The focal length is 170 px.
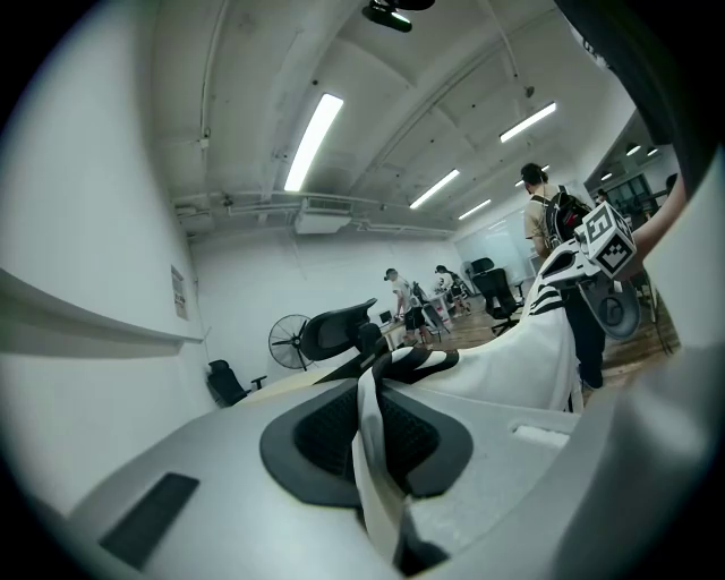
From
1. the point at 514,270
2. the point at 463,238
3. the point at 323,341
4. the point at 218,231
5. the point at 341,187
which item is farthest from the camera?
the point at 463,238

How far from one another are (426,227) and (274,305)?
17.415 feet

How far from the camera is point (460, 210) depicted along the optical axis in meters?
6.169

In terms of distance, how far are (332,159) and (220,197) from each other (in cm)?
178.2

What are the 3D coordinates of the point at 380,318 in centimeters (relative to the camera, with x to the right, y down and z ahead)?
(29.6, 50.2, 300.4)

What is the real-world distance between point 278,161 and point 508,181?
762.7cm

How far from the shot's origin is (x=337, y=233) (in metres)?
3.871

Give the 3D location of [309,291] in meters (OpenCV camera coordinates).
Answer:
(-0.994, 0.018, 3.102)

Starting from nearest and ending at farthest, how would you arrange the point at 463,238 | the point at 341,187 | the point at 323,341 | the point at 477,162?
the point at 323,341 → the point at 341,187 → the point at 477,162 → the point at 463,238

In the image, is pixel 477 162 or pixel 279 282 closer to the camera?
pixel 279 282

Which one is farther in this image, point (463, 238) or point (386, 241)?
point (463, 238)

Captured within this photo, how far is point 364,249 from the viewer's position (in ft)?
13.839

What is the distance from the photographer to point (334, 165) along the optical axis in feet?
8.222

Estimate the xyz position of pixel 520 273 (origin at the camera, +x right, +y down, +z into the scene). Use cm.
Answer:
(596.1, -65.3, 515.4)

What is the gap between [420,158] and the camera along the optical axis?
3.188 metres

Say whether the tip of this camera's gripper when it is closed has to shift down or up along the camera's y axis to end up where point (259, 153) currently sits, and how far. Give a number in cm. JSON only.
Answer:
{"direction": "up", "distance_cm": 177.2}

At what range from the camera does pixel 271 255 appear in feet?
9.402

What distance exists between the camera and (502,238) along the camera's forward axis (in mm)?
5484

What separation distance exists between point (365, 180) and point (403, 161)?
1.067 m

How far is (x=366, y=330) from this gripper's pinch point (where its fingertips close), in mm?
477

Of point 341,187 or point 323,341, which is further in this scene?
point 341,187

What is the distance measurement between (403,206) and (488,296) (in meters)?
2.731

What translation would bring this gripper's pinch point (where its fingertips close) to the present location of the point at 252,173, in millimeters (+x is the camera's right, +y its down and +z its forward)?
(-1531, -1657, 1725)

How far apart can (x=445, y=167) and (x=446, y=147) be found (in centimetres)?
73.9

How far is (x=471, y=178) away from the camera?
14.827 ft

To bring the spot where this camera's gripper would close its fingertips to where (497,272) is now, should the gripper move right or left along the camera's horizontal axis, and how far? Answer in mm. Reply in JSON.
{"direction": "right", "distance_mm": 1844}

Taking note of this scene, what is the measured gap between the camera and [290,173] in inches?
65.28
